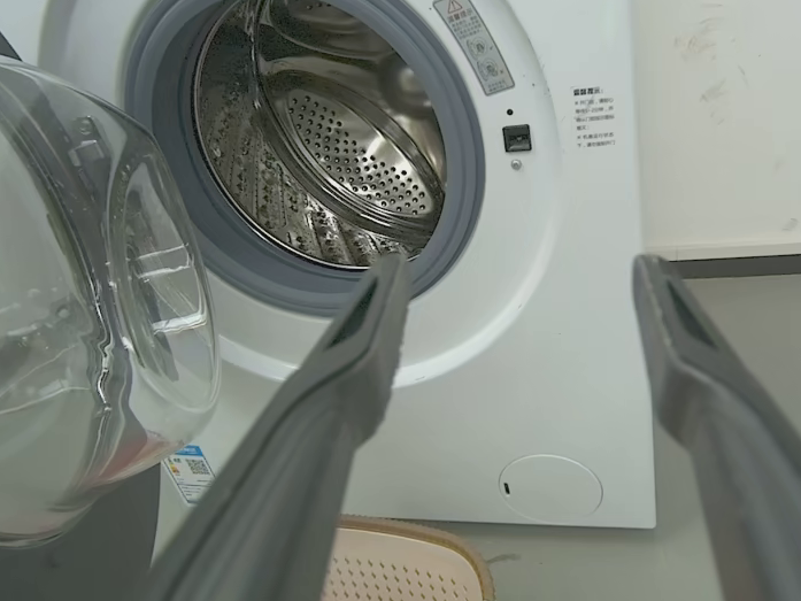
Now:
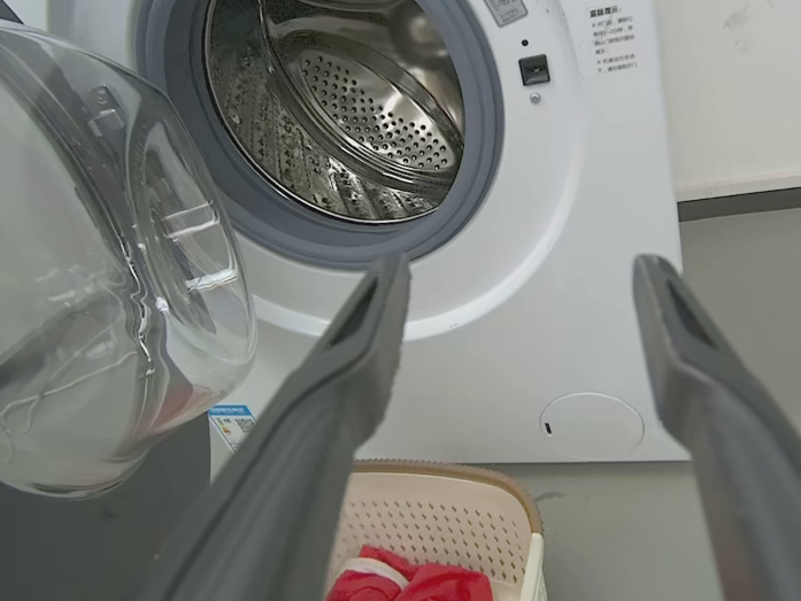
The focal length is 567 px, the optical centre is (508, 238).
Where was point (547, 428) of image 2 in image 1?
[506, 488]
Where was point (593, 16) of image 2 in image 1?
[576, 95]
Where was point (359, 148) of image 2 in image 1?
[338, 188]
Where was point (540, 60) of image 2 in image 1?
[523, 129]
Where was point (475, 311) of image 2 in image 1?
[442, 366]
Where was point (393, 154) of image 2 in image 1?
[372, 196]
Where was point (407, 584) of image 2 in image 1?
out of view
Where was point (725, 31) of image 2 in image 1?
[702, 103]
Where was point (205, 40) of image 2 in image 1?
[194, 79]
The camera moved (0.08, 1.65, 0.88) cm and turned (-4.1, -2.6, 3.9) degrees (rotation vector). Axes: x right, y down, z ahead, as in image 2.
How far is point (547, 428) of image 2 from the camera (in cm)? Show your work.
Match in image 1: (506, 488)
Lens distortion: small
With the camera's turn undone = (506, 488) rotated by (4.1, 2.6, -3.9) degrees = (547, 440)
Shift in y = 440 - 428 = 12 px
Pixels from centre = 440 - 238 = 202 px
Depth = (focal length * move down - pixels from centre * move ahead) / shift = (567 * 1.65 - 202 * 0.88) / 12 = (935.55 - 177.76) / 12 = 757.79 / 12 = 63.1 cm
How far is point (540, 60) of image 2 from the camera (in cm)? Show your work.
Match in image 1: (523, 129)
Lens distortion: small
With the camera's turn undone = (523, 129) rotated by (4.1, 2.6, -3.9) degrees = (540, 84)
Shift in y = 84 - 60 = 24 px
Pixels from centre = 84 - 238 = -154 px
Depth = (focal length * move down - pixels from centre * move ahead) / shift = (567 * 1.65 - (-154) * 0.88) / 24 = (935.55 - (-135.52)) / 24 = 1071.07 / 24 = 44.6 cm
